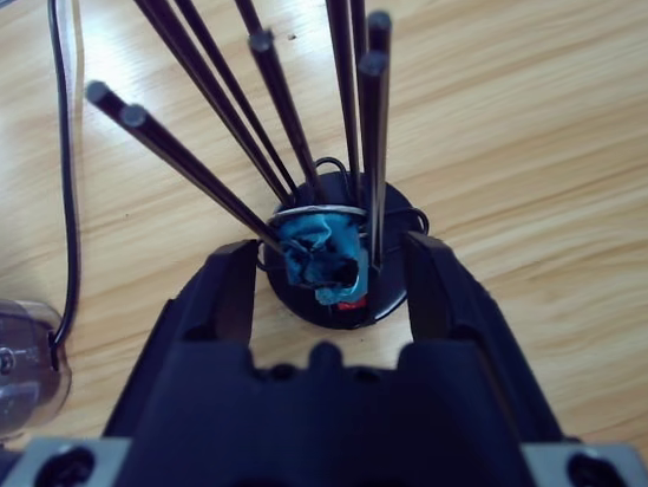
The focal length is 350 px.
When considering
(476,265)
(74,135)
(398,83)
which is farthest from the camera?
(74,135)

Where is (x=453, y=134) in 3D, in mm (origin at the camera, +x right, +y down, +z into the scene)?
(94, -79, 259)

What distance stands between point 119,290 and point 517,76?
33.6cm

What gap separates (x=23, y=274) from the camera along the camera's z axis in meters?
0.276

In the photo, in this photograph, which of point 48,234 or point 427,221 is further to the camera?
point 48,234

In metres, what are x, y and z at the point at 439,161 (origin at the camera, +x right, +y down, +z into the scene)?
(0.083, -0.059, 0.255)

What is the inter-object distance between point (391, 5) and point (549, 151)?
0.560ft

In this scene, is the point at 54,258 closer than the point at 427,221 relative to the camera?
No

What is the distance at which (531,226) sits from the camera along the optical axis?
0.774ft

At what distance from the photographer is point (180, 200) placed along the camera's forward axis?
0.274 metres

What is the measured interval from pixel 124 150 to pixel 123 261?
94mm

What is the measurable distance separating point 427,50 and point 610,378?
0.260 m

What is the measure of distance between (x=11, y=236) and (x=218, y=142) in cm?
19.1

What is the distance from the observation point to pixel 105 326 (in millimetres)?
257

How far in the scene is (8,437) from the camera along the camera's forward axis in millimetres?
241

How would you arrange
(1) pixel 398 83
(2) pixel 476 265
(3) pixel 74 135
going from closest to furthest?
(2) pixel 476 265 → (1) pixel 398 83 → (3) pixel 74 135

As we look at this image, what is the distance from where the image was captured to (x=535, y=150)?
0.248 meters

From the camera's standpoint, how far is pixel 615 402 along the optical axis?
0.669 ft

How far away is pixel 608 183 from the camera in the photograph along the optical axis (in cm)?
23.6

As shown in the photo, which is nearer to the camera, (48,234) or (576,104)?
(576,104)

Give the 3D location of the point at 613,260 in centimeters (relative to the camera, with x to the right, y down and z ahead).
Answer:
(18.7, 1.1, 22.4)

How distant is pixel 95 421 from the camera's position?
240mm

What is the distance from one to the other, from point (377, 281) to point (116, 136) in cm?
24.6
